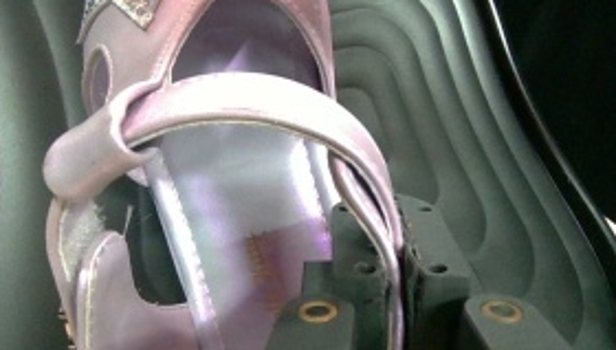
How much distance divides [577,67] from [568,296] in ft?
3.486

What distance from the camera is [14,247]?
0.139m

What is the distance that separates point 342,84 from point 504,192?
0.294ft

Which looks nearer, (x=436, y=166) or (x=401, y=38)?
(x=436, y=166)

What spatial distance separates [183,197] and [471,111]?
15.9 centimetres

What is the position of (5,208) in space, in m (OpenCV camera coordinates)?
(-0.087, 0.010, 0.142)

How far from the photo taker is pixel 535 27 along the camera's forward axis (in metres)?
1.172

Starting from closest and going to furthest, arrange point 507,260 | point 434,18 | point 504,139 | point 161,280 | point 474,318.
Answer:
point 474,318
point 161,280
point 507,260
point 504,139
point 434,18

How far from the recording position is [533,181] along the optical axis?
0.221 m

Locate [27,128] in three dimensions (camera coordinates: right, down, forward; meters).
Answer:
(-0.087, -0.014, 0.153)

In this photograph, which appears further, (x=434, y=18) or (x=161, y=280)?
(x=434, y=18)

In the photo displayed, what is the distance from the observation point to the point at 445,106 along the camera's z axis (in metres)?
0.230

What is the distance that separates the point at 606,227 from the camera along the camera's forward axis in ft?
0.689

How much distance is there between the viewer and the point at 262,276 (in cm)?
12.5

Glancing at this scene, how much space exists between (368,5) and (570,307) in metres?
0.168

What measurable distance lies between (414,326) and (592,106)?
116.9 cm

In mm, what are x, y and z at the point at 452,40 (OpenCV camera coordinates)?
(75, -70, 250)

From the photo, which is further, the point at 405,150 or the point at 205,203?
the point at 405,150

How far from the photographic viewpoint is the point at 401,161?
210 millimetres

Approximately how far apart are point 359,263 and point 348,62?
154 mm

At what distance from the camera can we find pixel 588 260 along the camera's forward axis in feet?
0.682

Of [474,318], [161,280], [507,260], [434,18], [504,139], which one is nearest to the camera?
[474,318]

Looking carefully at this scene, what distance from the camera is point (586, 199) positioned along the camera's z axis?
216 mm
